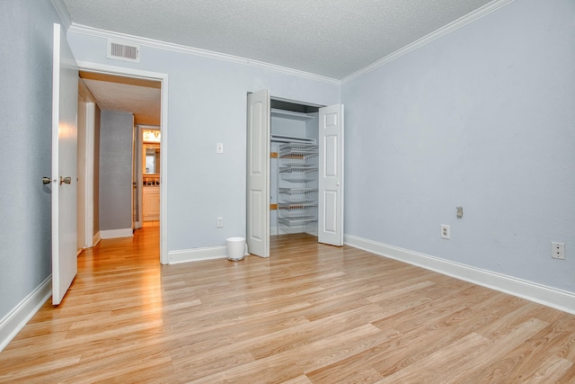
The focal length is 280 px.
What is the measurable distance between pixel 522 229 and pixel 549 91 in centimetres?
107

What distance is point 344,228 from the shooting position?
416 cm

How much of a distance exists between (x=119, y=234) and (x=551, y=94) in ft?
19.3

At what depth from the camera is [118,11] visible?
248 cm

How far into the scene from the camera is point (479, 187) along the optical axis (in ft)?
8.21

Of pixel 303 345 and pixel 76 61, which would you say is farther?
pixel 76 61

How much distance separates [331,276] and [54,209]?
7.53ft

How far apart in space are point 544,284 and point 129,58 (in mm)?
4289

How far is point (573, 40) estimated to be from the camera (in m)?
1.94

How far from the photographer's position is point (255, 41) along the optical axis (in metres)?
3.05

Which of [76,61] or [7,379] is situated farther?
[76,61]

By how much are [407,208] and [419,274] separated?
0.78m

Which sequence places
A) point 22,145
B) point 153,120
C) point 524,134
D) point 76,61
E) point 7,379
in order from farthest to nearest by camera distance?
point 153,120 → point 76,61 → point 524,134 → point 22,145 → point 7,379

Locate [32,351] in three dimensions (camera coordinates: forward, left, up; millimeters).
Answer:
(1464, 1352, -844)

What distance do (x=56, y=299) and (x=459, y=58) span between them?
156 inches

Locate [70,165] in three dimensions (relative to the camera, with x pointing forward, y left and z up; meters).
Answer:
(2.30, 1.81, 0.22)

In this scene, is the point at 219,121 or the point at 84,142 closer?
the point at 219,121

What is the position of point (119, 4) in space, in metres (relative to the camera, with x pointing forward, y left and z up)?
(2.40, 1.46, 1.63)

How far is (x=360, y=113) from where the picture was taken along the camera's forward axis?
12.7 ft

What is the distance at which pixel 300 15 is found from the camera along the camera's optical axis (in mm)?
2545

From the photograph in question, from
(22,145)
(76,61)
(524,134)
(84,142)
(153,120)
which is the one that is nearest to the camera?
(22,145)

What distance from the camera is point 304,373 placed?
4.27ft

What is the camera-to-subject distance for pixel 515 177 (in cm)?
226
